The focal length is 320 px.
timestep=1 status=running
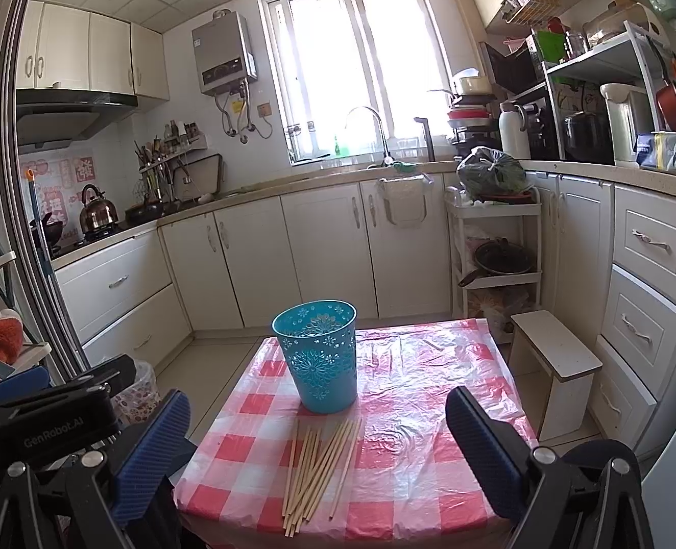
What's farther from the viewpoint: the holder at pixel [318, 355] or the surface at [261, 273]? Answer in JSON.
{"estimate": "surface at [261, 273]"}

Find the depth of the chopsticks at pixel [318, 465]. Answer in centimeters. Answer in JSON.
{"estimate_cm": 37.7}

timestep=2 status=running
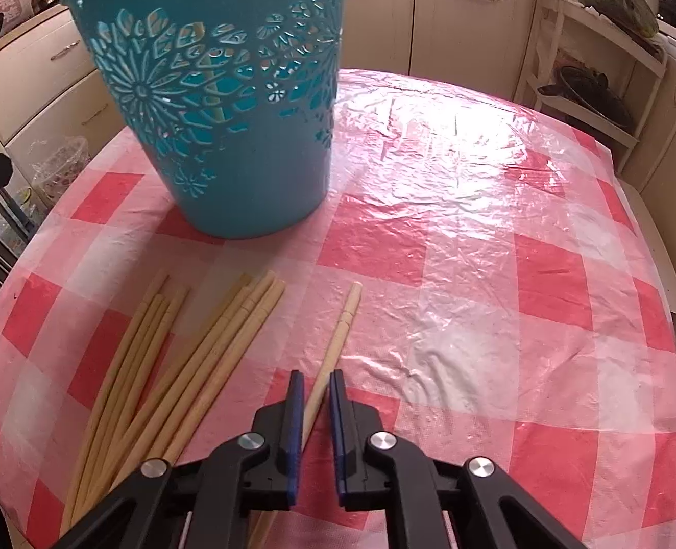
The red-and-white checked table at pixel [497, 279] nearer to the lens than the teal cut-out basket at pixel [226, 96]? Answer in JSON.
{"estimate": false}

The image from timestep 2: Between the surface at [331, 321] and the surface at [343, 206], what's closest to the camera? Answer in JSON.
{"estimate": "surface at [331, 321]"}

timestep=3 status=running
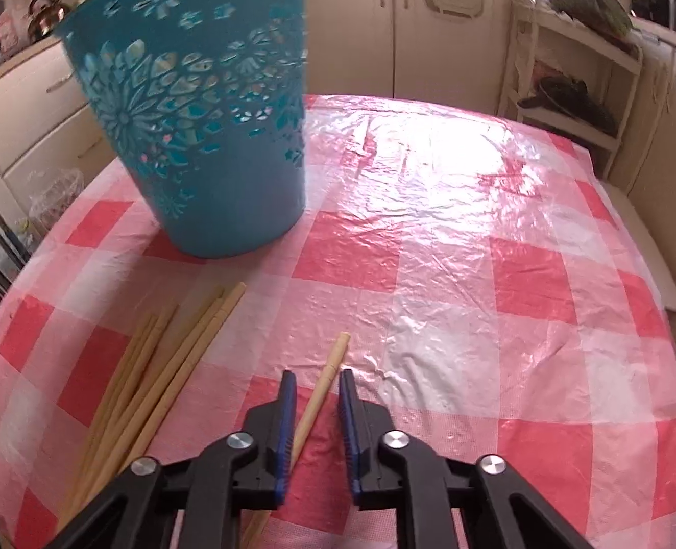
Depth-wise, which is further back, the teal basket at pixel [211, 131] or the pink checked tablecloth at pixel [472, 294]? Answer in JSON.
{"estimate": "pink checked tablecloth"}

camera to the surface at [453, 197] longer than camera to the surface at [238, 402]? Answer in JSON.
{"estimate": true}

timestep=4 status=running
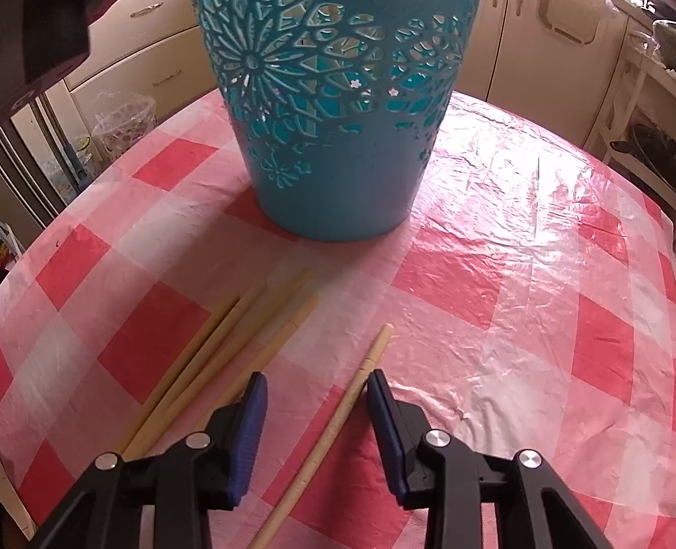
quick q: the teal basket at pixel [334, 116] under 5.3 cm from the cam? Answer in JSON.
{"estimate": false}

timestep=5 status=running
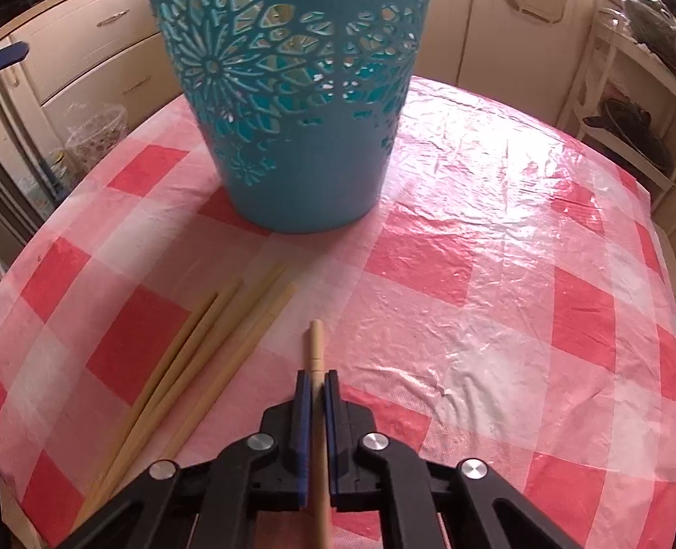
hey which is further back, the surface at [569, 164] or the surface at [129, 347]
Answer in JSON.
{"estimate": "surface at [569, 164]"}

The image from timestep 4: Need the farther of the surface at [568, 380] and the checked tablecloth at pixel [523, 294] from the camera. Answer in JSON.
{"estimate": "checked tablecloth at pixel [523, 294]"}

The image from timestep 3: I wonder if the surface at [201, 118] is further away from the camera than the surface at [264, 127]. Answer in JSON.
{"estimate": false}

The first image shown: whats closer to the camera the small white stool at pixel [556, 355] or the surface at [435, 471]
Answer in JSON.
{"estimate": "surface at [435, 471]"}

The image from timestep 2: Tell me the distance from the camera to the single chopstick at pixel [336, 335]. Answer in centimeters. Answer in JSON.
{"estimate_cm": 13.9}

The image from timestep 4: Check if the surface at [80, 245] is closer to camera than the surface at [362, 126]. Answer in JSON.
{"estimate": false}

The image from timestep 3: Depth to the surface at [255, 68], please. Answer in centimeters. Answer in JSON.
{"estimate_cm": 10.4}

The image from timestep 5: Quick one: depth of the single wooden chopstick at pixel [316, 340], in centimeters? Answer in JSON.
{"estimate_cm": 13.5}

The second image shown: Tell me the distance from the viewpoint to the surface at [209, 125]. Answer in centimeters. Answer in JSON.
{"estimate_cm": 10.6}

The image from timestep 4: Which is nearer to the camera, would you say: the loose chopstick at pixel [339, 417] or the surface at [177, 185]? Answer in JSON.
{"estimate": "loose chopstick at pixel [339, 417]"}

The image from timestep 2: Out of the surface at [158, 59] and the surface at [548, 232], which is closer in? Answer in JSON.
{"estimate": "surface at [158, 59]"}

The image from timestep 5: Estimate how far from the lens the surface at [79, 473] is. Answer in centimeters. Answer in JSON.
{"estimate_cm": 8.9}

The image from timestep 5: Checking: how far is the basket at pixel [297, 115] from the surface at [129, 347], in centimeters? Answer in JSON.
{"estimate_cm": 13.4}

